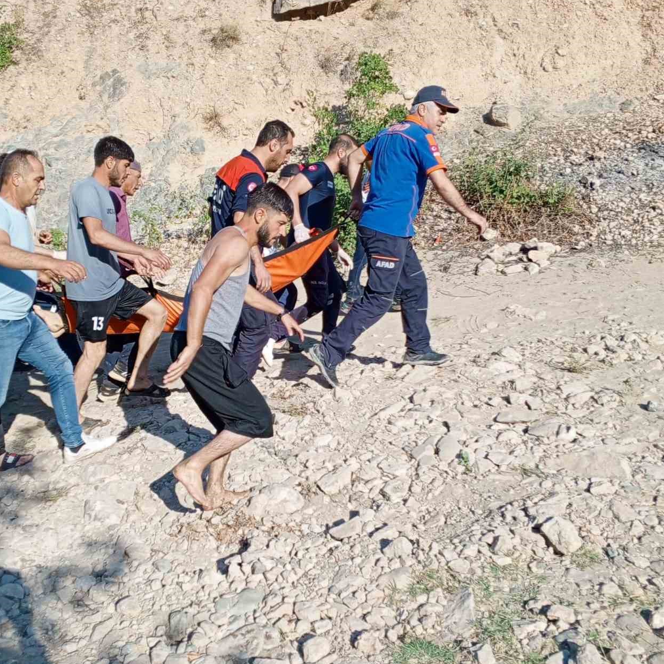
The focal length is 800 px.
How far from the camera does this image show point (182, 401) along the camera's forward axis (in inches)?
218

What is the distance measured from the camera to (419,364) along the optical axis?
554 cm

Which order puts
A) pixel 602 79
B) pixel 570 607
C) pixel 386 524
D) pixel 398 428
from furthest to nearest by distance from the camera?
1. pixel 602 79
2. pixel 398 428
3. pixel 386 524
4. pixel 570 607

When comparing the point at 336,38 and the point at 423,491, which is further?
the point at 336,38

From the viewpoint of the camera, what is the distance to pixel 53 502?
445cm

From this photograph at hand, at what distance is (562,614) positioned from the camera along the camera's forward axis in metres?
3.26

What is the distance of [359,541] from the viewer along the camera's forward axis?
3.87m

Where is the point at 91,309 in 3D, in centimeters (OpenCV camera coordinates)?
(-150, -14, 495)

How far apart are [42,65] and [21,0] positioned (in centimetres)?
176

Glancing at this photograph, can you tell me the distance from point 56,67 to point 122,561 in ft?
32.5

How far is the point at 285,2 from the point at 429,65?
2381mm

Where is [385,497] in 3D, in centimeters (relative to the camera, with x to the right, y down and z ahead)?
(28, 87, 420)

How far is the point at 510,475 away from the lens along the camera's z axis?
4244mm

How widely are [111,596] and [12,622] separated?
465 mm

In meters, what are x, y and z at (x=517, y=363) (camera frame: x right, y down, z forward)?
(1.25, 0.21, 5.44)

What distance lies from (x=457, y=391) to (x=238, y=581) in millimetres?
2048

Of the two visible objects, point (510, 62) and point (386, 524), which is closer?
point (386, 524)

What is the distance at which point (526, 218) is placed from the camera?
792 cm

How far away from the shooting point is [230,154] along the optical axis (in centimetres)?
1057

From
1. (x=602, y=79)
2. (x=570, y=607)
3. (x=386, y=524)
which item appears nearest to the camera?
(x=570, y=607)

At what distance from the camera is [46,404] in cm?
574

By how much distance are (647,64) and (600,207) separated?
3.17 m

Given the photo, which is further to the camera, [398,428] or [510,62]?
[510,62]
